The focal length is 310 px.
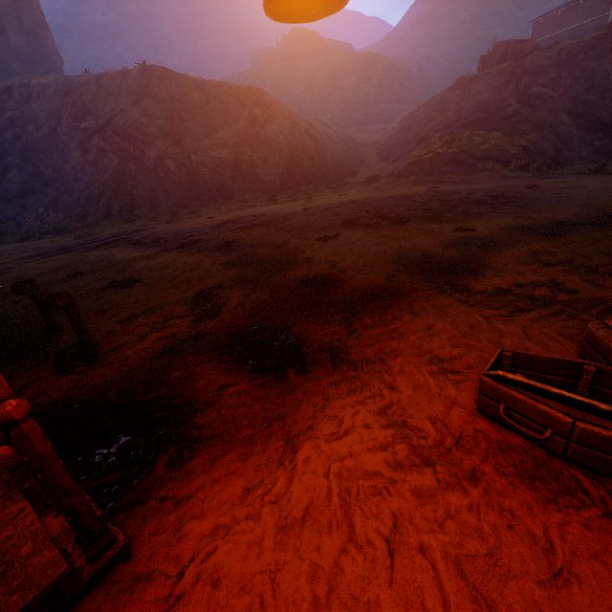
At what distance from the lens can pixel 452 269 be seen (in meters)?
5.35

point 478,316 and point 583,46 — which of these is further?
point 583,46

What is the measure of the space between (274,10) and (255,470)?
8.09 ft

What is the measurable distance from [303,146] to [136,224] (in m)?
16.6

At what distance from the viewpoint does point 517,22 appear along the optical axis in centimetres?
5781

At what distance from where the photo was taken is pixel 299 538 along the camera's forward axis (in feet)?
5.92

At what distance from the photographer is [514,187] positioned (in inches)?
538

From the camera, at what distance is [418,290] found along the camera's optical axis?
4.85m

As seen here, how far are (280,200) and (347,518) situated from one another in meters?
21.7

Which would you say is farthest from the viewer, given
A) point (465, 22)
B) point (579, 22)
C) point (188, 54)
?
point (188, 54)

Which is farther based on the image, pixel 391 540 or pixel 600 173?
pixel 600 173

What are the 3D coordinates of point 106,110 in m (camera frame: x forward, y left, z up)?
(28.80, 18.76, 18.40)

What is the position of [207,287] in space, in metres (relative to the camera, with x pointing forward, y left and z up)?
(6.29, 2.03, 0.38)

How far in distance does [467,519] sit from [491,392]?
36.4 inches

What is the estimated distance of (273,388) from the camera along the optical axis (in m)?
3.08

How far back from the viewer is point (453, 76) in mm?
59781

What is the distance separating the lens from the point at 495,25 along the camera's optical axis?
193 feet

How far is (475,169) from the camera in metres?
19.3

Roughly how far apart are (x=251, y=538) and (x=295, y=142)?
30.6 meters

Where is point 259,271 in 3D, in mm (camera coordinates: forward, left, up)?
(6883, 1043, 785)

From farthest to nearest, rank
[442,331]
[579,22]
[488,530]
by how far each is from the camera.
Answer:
[579,22]
[442,331]
[488,530]

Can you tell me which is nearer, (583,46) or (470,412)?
(470,412)

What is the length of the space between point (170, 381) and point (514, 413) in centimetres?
325
